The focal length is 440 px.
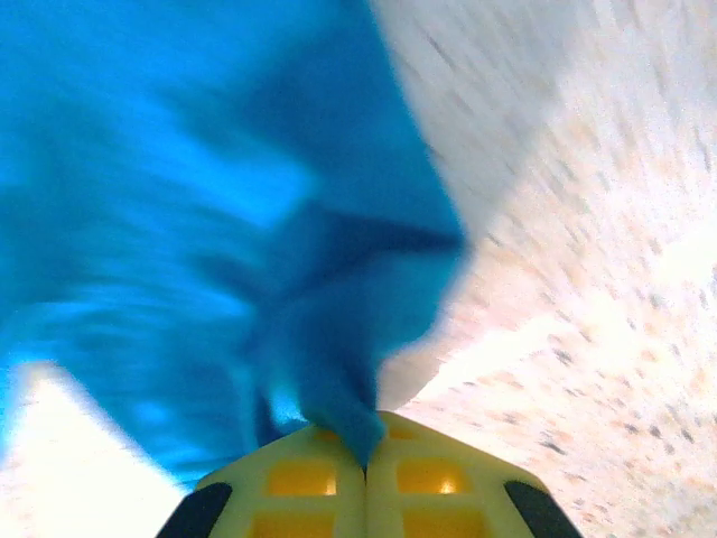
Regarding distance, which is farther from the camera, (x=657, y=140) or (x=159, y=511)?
(x=159, y=511)

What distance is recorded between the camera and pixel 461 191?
0.368 ft

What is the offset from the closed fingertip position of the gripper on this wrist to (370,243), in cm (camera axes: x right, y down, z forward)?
(0.1, -4.2, 2.3)

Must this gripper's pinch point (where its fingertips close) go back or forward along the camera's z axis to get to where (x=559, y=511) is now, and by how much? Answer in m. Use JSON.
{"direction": "back", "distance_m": 0.036}

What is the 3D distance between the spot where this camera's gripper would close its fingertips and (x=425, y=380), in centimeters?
4.5

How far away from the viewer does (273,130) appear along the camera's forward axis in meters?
0.113

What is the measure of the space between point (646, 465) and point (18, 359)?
0.713 ft

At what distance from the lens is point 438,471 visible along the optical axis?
71 millimetres

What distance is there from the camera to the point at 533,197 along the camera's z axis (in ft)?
0.354

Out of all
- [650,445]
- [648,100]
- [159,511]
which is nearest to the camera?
[648,100]

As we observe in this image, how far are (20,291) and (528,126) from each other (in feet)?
0.563

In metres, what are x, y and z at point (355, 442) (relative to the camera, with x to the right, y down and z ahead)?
(-0.001, 0.029, 0.076)

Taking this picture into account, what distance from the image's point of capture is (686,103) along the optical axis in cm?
9.3

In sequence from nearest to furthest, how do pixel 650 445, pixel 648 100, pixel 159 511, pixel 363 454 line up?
1. pixel 363 454
2. pixel 648 100
3. pixel 650 445
4. pixel 159 511

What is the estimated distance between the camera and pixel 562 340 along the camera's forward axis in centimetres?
11.8

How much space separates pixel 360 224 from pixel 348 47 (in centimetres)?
4.2

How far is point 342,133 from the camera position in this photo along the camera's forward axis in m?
0.109

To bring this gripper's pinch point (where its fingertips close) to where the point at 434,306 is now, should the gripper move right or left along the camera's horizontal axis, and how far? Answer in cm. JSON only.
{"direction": "right", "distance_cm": 1.9}

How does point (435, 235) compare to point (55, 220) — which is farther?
point (55, 220)

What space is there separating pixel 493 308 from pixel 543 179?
0.119 ft

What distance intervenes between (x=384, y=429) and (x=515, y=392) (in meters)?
0.062

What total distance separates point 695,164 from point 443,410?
0.092 meters

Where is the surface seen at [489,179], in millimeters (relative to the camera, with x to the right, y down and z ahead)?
(32, -23, 109)

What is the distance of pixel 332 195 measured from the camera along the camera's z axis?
0.376ft

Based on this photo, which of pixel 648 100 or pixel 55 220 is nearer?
pixel 648 100

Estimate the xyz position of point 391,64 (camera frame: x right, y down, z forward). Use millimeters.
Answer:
(7, -50, 104)

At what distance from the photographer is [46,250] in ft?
0.478
